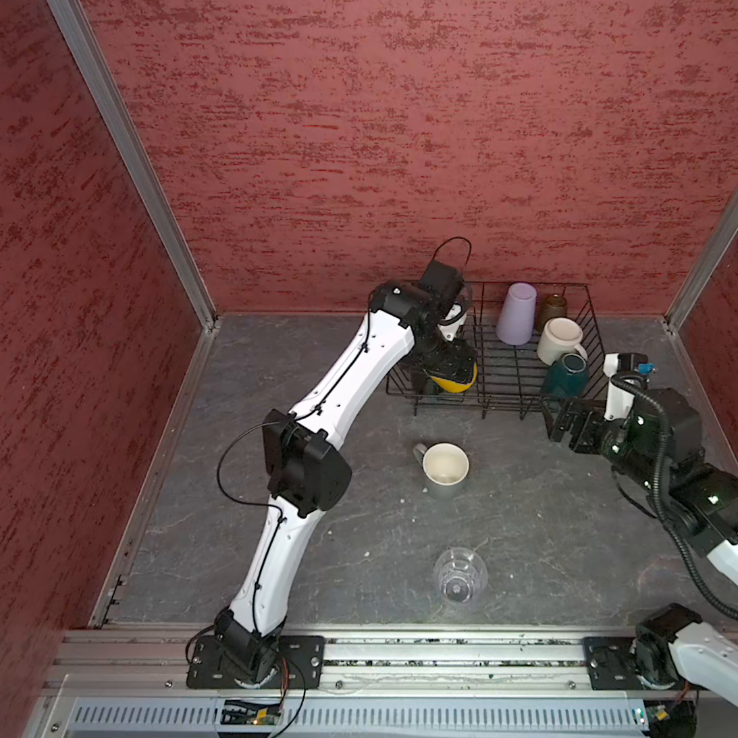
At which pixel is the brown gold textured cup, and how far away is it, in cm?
(555, 305), 112.9 cm
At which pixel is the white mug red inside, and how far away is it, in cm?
(561, 336), 106.6 cm
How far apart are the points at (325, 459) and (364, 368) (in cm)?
12.2
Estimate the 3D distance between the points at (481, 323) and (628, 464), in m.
0.669
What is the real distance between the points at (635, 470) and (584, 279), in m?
0.699
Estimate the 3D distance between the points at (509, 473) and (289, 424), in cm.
54.1
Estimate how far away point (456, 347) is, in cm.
79.6
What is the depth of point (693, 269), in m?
1.161
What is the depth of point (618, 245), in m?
1.111
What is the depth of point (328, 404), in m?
0.577
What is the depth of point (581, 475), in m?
0.972
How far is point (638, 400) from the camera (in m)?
0.560
